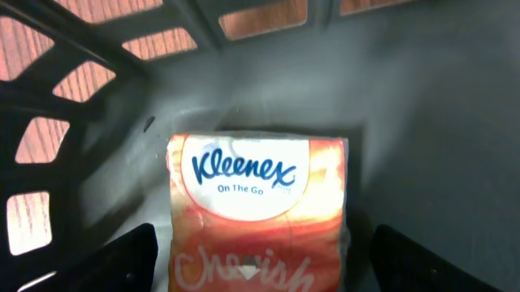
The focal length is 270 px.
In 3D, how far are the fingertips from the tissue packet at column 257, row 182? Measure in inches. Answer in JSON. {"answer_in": 1.3}
